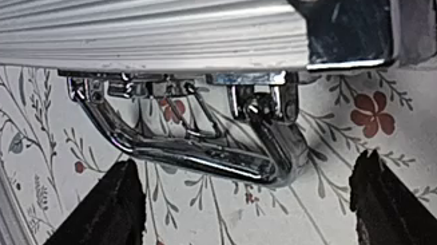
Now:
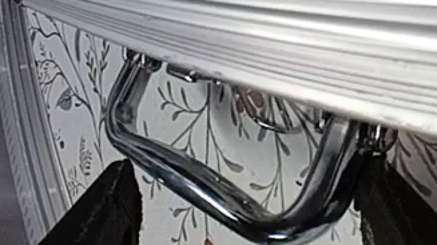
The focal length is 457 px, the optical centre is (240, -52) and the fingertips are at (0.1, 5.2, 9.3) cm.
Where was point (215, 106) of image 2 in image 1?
[147, 120]
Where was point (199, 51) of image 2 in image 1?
[128, 54]
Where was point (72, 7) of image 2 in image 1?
[21, 49]
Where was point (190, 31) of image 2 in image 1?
[119, 42]
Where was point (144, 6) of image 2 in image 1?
[83, 32]
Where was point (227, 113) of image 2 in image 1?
[157, 124]
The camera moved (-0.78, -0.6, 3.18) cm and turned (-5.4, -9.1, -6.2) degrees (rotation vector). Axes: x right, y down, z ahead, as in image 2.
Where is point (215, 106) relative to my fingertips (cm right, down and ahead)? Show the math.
Match in image 1: (147, 120)
Lens distortion: too large to triangulate
Depth by eye ≈ 16.6 cm
Right of the camera ≈ -0.9 cm
Down from the camera ≈ 6.0 cm
From the fingertips = (right, down, depth) - fingertips = (-0.9, 6.0, 16.6) - (0.1, 5.2, 9.3) = (-1.0, 0.8, 7.3) cm
If I closed now, would that point be between the fingertips? no
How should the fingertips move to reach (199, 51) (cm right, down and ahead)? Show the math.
Match in image 1: (128, 54)
Lens distortion: small
Corrected for the turn = (128, 54) rotated by (5.4, 9.1, 6.2) degrees = (196, -1)
Parallax in y = -1 - 51 = -52 px
Pixels from centre = -1 - (-52) = 51 px
Depth = (focal length × move down - pixels from centre × move ahead) / parallax = (457 × (-0.6) - 51 × 3.18) / (-52) = (-274.2 - 162.18) / (-52) = -436.38 / (-52) = 8.4 cm
Right of the camera = (x - centre x) × depth / focal length = (199 - 240) × 8.4 / 457 = -0.8 cm
Down from the camera = (y - centre y) × depth / focal length = (51 - (-52)) × 8.4 / 457 = 1.9 cm
From the fingertips = (right, down, depth) - fingertips = (-0.8, 1.9, 8.4) - (0.1, 5.2, 9.3) = (-0.9, -3.3, -0.9) cm
If I closed now, would that point be between the fingertips? no
